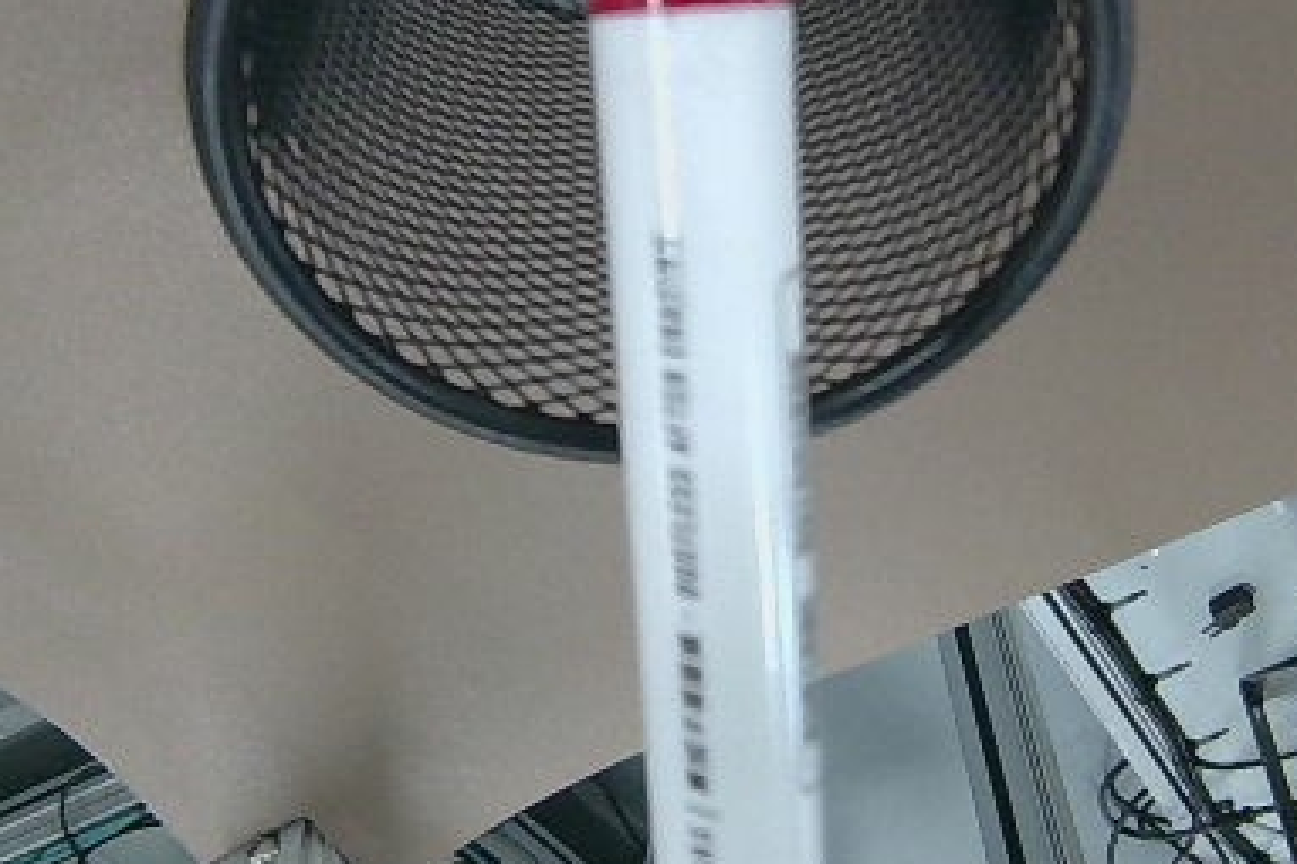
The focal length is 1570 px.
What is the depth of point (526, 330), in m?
0.19
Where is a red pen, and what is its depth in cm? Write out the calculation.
Pixel: (716, 520)
Edges: (631, 565), (804, 554)
Size in pixels = √((804 − 631)² + (565 − 554)²) = 173 px
Real size ≈ 1.2 cm
Depth = focal length × real size ÷ size in pixels = 1570 × 1.2 ÷ 173 = 10.9 cm
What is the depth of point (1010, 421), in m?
0.33
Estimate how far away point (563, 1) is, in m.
0.26
